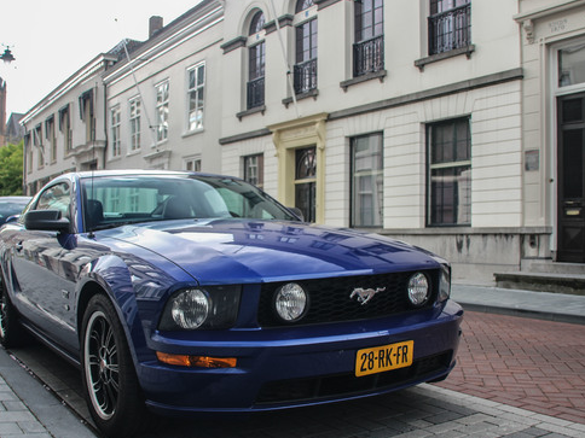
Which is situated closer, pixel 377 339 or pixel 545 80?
pixel 377 339

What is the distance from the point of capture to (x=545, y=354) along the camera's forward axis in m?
6.02

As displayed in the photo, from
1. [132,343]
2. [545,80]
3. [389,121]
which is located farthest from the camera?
[389,121]

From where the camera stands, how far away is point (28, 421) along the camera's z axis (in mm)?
3547

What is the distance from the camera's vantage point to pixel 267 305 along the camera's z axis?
9.65 feet

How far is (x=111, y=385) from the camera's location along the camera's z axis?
3.31m

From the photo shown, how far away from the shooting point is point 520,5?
12.4m

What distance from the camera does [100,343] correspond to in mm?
3416

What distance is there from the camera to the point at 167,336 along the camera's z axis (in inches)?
112

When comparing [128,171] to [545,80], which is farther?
[545,80]

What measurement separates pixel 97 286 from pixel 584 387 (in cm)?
356

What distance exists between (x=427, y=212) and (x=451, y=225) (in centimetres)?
73

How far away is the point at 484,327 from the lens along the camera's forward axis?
7814 millimetres

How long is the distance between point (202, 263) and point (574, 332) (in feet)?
19.8

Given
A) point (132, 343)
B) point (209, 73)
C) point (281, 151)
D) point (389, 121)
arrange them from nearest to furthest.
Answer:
point (132, 343) < point (389, 121) < point (281, 151) < point (209, 73)

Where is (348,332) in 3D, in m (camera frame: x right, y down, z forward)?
(0.27, 0.55, 3.04)

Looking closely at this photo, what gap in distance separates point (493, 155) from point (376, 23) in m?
5.22

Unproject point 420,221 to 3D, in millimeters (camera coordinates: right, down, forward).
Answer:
(2923, 57, 14376)

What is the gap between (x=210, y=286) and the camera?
9.33 ft

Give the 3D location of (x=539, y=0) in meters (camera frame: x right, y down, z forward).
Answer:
(4.73, -4.19, 12.12)

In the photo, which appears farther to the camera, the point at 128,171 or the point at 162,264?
the point at 128,171

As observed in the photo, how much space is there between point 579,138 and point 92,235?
1021cm

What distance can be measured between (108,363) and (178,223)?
3.32 feet
